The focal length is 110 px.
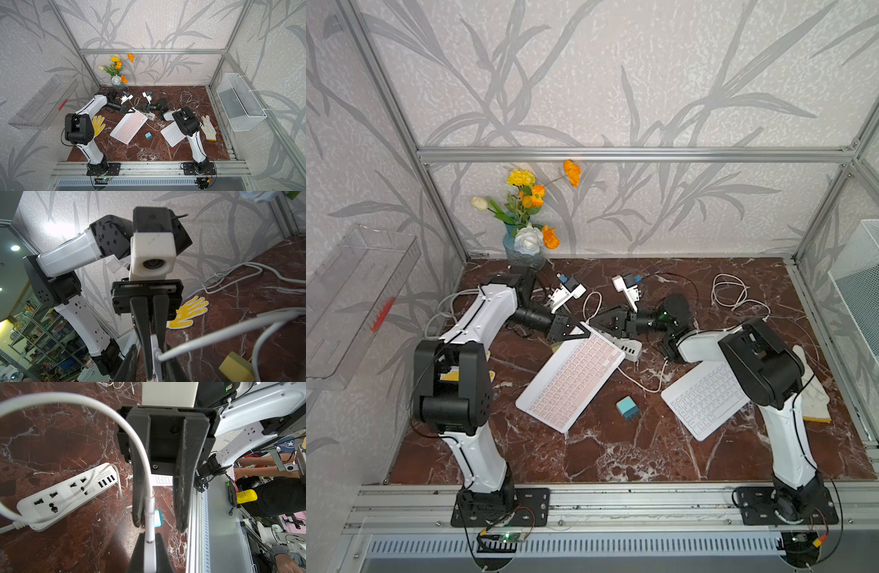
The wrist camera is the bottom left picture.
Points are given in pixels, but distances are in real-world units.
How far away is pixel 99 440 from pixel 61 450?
9.3 centimetres

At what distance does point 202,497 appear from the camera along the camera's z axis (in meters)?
0.54

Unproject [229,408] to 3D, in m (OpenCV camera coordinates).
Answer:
(0.151, -0.127, 0.218)

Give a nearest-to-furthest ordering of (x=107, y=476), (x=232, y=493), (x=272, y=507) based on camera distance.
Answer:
(x=107, y=476) < (x=232, y=493) < (x=272, y=507)

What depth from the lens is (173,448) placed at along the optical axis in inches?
4.53

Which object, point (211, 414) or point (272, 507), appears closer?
point (211, 414)

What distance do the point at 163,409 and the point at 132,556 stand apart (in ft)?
0.36

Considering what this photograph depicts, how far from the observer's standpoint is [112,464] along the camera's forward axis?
29.5 cm

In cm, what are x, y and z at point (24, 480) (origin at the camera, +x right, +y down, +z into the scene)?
(-21.7, 0.5, 18.2)

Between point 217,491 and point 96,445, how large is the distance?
27.02 inches

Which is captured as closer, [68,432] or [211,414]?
[211,414]

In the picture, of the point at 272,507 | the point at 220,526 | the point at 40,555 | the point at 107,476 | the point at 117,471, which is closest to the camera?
the point at 40,555

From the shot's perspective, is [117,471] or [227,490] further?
[227,490]

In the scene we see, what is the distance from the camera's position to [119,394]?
1.371ft

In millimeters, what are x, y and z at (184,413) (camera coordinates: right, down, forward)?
(27, -52, 95)

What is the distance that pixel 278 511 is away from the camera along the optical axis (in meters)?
0.94

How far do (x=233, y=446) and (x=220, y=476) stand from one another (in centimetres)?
48.8

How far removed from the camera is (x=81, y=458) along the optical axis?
0.825 ft

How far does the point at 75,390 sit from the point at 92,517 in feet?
1.08

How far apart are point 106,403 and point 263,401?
40.3 centimetres

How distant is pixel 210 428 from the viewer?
0.360ft

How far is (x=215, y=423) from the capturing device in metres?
0.10

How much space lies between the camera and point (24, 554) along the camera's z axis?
0.16 metres
